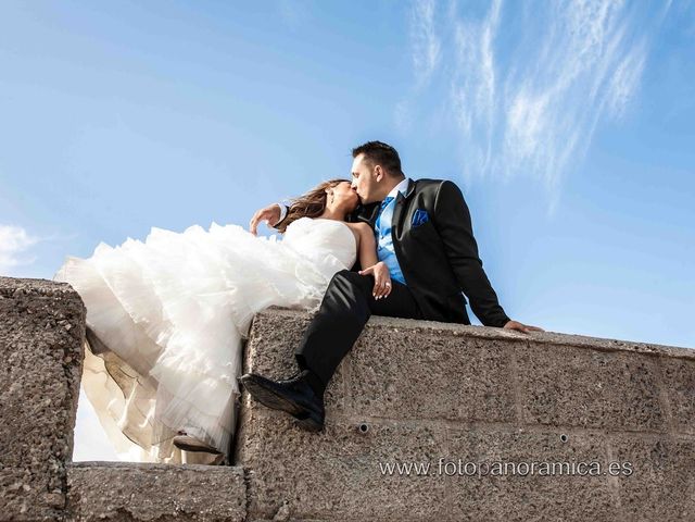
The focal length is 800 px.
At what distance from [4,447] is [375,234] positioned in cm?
243

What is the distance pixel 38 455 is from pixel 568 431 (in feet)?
7.93

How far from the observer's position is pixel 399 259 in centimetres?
436

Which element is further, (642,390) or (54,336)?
(642,390)

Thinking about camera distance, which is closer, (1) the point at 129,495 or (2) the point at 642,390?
(1) the point at 129,495

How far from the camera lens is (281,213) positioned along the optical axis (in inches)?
200

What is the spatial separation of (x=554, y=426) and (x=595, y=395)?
0.32 m

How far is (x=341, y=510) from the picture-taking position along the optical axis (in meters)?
3.36

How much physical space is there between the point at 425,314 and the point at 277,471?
1249mm

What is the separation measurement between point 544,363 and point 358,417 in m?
1.06

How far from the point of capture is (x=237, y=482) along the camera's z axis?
323 centimetres

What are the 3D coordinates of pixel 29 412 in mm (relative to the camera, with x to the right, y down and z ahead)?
(-1208, 576, 3049)

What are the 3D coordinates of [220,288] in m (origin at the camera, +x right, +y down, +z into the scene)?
(-0.58, 0.13, 3.67)

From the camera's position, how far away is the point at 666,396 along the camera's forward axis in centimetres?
422

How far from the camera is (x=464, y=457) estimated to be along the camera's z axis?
3.66 metres

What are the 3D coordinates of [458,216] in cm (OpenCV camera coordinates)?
(62, -25, 448)

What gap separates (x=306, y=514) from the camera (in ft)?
10.9

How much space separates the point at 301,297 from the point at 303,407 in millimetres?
647

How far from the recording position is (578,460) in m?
3.87

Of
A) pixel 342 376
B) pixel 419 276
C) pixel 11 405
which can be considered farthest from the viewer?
pixel 419 276

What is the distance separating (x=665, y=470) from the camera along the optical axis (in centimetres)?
402

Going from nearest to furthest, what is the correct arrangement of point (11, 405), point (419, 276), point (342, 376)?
point (11, 405), point (342, 376), point (419, 276)

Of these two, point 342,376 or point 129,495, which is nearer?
point 129,495
